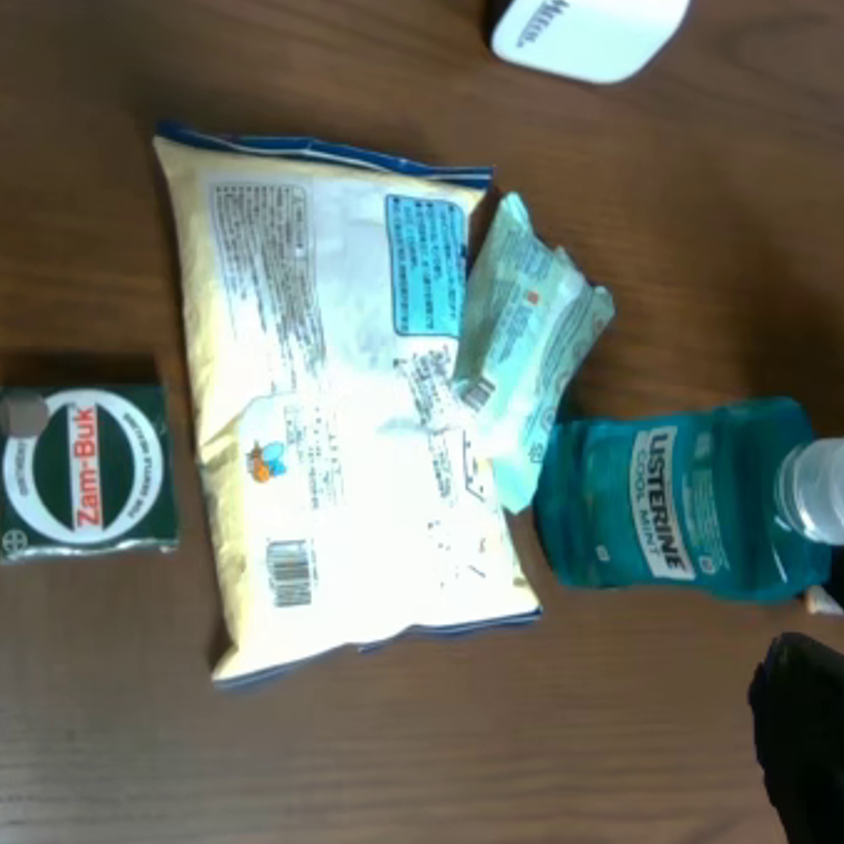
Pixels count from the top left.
[INFO] the white snack bag located at (322, 225) left or right of hand: left
[INFO] the teal wipes packet located at (539, 312) left or right of hand: right
[INFO] left or right from the gripper to the blue Listerine bottle located at (705, 499): right
[INFO] fingertip-to-green Zam-Buk box located at (85, 434) distance: 8.8 in
[INFO] tool tip to the white snack bag located at (322, 225) along axis: 8.7 in
